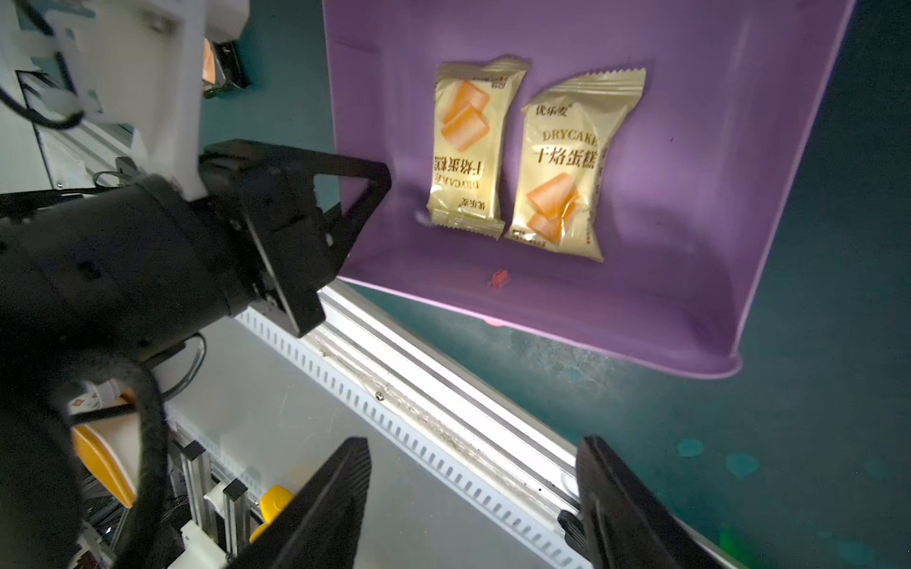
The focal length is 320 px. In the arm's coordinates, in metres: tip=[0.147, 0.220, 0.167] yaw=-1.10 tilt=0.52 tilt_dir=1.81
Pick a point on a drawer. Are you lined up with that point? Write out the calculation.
Drawer: pixel (690, 172)
Spot straight below the gripper: (575, 287)
Offset right in the image ≈ 0.051 m
Offset up in the image ≈ 0.074 m
Image right, in the arm's axes = (cos(yaw), sin(yaw)) = (cos(-1.10), sin(-1.10)) = (0.454, -0.891)
Image up, in the arm's axes = (-sin(yaw), cos(yaw)) = (0.891, 0.454)
Move = offset right × image right + offset up × image up = 0.051 × (0.454, -0.891) + 0.074 × (0.891, 0.454) = (0.089, -0.012) m
Goal = tip + move = (0.147, 0.220) + (0.089, -0.012) = (0.236, 0.208) m
Distance to move = √(0.089² + (-0.012)²) = 0.090 m
Lined up (within 0.02 m)? 0.090 ≥ 0.02, so no
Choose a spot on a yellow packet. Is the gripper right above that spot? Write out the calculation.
Yellow packet: pixel (468, 149)
Spot straight below the gripper: (575, 287)
Offset right in the image ≈ -0.078 m
Offset up in the image ≈ 0.086 m
Image right, in the arm's axes = (cos(yaw), sin(yaw)) = (cos(-1.10), sin(-1.10)) = (0.454, -0.891)
Image up, in the arm's axes = (-sin(yaw), cos(yaw)) = (0.891, 0.454)
Move = offset right × image right + offset up × image up = -0.078 × (0.454, -0.891) + 0.086 × (0.891, 0.454) = (0.041, 0.109) m
Goal = tip + move = (0.147, 0.220) + (0.041, 0.109) = (0.188, 0.329) m
Distance to move = √(0.041² + 0.109²) = 0.116 m
Lined up (within 0.02 m)? 0.116 ≥ 0.02, so no
